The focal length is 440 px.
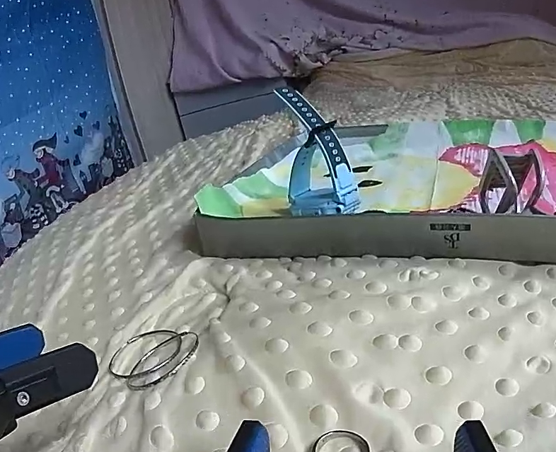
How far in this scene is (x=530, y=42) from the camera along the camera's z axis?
980 millimetres

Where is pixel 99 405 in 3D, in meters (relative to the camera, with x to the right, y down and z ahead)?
(-0.091, 0.082, 0.188)

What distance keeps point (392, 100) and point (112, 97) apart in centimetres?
80.1

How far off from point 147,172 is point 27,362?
0.480m

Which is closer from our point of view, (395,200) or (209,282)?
(209,282)

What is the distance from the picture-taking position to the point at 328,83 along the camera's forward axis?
3.898 ft

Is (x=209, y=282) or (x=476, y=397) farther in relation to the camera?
(x=209, y=282)

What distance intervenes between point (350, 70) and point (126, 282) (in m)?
1.065

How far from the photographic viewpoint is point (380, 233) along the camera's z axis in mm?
257

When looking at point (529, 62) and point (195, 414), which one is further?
point (529, 62)

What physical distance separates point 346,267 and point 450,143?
0.843 feet

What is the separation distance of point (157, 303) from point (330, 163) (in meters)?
0.151

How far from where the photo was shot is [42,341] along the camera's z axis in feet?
0.673

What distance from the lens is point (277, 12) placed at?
137.1 centimetres

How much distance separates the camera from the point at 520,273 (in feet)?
0.718

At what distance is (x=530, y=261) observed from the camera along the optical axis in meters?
0.227

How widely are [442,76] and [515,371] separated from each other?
1.018m

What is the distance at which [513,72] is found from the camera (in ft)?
2.948

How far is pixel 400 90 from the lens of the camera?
2.904 feet

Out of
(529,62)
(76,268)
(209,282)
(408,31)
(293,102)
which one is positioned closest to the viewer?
(209,282)

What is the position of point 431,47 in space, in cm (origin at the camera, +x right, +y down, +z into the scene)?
(41.7, -54.8, 115.5)

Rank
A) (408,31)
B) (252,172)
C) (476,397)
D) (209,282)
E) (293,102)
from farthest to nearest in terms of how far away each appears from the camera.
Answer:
1. (408,31)
2. (252,172)
3. (293,102)
4. (209,282)
5. (476,397)

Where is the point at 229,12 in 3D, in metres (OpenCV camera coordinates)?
(-0.193, -0.745, 1.379)
